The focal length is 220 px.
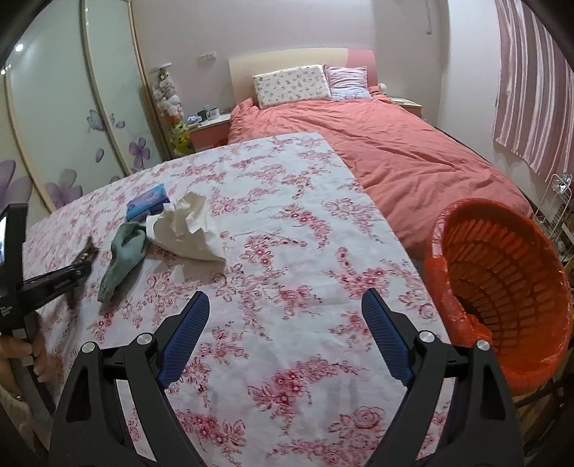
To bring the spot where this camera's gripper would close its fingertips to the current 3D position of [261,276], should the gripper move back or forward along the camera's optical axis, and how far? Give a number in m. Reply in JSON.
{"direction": "forward", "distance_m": 0.057}

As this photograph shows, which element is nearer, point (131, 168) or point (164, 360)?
point (164, 360)

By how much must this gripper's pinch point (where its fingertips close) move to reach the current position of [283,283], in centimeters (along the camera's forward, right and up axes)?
(5.0, -0.5, -0.4)

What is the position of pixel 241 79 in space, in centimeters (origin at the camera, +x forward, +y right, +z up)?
(166.5, -43.0, 144.1)

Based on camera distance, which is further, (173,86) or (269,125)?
(173,86)

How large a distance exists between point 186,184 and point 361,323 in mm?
318

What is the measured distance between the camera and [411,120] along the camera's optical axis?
1268 millimetres

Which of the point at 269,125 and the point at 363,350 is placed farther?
the point at 269,125

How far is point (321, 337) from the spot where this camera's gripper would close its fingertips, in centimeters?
4.5

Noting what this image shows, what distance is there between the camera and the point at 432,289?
16.9 cm

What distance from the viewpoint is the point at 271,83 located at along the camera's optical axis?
1.624 m

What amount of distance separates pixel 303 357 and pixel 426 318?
9.8cm

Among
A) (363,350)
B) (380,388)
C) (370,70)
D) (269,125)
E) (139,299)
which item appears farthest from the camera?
(370,70)

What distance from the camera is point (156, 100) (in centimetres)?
153.6

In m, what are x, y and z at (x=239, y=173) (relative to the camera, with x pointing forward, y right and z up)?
(0.325, -0.073, 0.093)

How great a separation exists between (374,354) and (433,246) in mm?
134

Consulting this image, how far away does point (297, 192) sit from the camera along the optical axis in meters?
0.271

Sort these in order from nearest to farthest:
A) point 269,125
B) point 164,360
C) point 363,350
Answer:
point 164,360 → point 363,350 → point 269,125

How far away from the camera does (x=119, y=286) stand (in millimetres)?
188

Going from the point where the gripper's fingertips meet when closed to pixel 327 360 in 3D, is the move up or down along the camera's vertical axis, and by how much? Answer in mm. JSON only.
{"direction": "down", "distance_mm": 48}

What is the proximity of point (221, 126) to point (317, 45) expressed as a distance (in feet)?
4.142

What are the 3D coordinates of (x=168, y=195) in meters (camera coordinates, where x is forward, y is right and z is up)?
(0.307, -0.185, 0.060)

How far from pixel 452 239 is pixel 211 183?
0.378 m

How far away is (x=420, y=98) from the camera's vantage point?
2004 mm

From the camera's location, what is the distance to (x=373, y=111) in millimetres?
1410

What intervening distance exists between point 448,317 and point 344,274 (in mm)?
104

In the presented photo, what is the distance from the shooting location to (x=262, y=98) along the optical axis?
165.0cm
